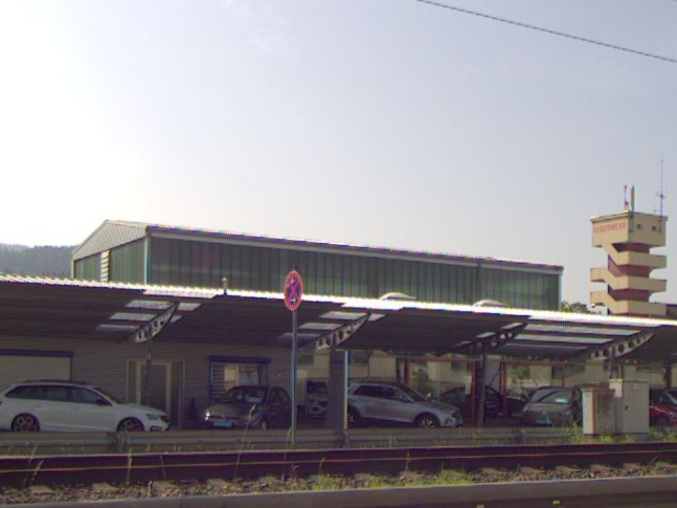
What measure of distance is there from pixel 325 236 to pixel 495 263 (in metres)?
10.8

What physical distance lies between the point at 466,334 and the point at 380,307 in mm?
5326

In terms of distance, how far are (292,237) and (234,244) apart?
3.00 m

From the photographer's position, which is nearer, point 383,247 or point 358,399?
point 358,399

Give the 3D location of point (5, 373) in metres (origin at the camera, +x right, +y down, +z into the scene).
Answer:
(-9.48, 3.25, 28.77)

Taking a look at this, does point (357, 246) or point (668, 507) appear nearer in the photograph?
point (668, 507)

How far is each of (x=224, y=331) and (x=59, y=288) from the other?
6.95 meters

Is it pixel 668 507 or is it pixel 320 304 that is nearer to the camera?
pixel 668 507

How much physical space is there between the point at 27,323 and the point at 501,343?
56.9 feet

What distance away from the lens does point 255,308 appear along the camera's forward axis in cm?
2969

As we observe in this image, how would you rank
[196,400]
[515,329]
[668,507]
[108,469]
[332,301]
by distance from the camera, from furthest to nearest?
1. [515,329]
2. [196,400]
3. [332,301]
4. [108,469]
5. [668,507]

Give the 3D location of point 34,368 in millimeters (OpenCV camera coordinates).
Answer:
(-8776, 3133, 29207)

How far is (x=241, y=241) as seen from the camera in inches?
1873

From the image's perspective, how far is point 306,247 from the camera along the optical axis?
49.3m

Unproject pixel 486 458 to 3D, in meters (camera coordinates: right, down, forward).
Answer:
(1.87, 2.49, 13.00)

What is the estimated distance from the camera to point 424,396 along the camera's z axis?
31.7 meters

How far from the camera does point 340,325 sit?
31.1 metres

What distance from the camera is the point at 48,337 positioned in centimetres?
2957

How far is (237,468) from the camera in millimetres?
11019

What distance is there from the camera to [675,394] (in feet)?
130

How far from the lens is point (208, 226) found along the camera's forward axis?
46560 mm

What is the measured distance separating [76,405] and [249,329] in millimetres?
7728

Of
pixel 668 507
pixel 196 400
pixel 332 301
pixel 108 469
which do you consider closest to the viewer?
pixel 668 507
